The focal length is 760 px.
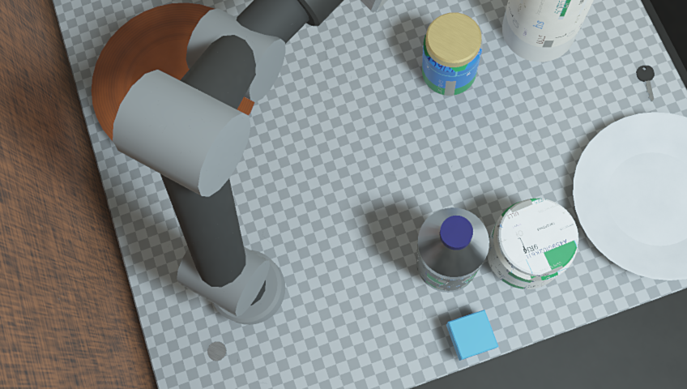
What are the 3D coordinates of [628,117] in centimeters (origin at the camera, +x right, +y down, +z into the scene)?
(32.1, -8.6, 85.3)

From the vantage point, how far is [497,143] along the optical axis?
0.883 meters

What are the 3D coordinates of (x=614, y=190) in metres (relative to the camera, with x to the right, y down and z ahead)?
(0.306, -0.005, 0.854)

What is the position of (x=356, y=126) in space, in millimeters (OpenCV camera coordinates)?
(15, -81, 902)

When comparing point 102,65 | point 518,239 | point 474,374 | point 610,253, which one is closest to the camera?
point 518,239

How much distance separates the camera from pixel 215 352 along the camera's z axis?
84.7 cm

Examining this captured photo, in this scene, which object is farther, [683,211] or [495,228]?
[683,211]

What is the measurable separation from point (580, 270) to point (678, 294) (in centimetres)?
69.1

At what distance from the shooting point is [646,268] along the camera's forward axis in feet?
2.671

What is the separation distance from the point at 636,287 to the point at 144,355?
1.837ft

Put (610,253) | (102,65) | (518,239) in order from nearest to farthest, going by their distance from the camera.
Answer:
(518,239) < (610,253) < (102,65)

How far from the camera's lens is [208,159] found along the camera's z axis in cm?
47.4

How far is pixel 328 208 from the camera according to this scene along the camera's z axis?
880mm

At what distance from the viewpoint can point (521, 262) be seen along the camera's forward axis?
2.469 ft

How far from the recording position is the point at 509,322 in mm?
831

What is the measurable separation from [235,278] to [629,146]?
0.474m

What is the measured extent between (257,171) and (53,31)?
338mm

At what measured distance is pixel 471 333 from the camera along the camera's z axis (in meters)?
0.792

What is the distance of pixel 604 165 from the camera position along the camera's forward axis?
857mm

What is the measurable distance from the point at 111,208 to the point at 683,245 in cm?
65.5

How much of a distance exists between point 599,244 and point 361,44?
0.365 metres

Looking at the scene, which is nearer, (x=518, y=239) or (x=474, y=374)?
(x=518, y=239)

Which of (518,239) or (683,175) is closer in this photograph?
(518,239)
